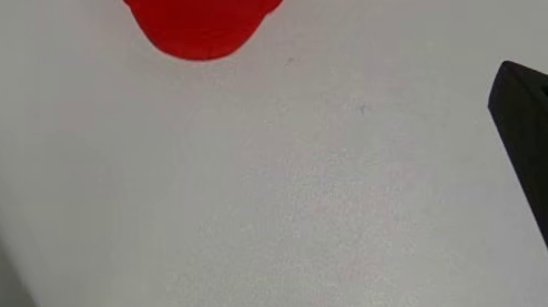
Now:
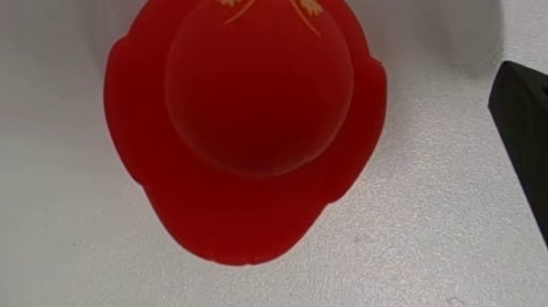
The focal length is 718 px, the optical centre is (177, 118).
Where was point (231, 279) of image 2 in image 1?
[195, 98]
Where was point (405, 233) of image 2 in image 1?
[326, 58]
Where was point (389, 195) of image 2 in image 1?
[314, 27]
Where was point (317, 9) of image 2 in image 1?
out of view
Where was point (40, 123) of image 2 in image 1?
out of view
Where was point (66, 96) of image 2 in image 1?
out of view
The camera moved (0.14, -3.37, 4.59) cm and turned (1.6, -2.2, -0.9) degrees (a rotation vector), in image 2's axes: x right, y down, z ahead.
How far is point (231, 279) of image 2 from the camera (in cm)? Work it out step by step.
Match in image 1: (195, 98)
Lens distortion: small
Without the rotation = (195, 98) rotated by (-1.6, 2.2, 0.9) degrees = (223, 119)
Shift in y = 119 - 279 = -160 px
Pixels from centre = 119 - 118 = 1 px
Depth = (focal length * move down - pixels from centre * move ahead) / shift = (718 * (-3.37) - 1 * 4.59) / (-160) = (-2419.66 - 4.59) / (-160) = -2424.25 / (-160) = 15.2 cm
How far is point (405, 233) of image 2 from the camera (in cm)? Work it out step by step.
Match in image 1: (326, 58)
Lens distortion: small
Without the rotation = (326, 58) rotated by (-1.6, 2.2, 0.9) degrees = (355, 80)
Shift in y = 80 - 233 = -153 px
Pixels from centre = 80 - 118 = -38 px
Depth = (focal length * move down - pixels from centre * move ahead) / shift = (718 * (-3.37) - (-38) * 4.59) / (-153) = (-2419.66 - (-174.42)) / (-153) = -2245.24 / (-153) = 14.7 cm
